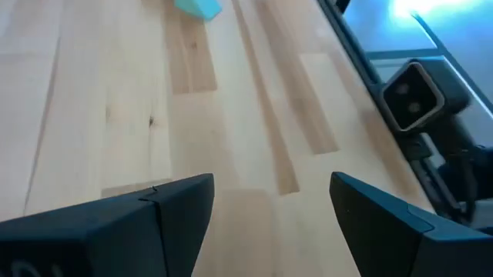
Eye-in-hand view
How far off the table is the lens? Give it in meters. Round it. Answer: 0.17 m.
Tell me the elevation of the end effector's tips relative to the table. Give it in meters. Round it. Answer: 0.07 m.
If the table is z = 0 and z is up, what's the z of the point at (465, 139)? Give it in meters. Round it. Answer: 0.04 m.
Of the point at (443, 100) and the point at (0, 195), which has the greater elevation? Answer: The point at (443, 100).
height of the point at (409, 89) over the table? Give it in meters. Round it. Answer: 0.04 m.
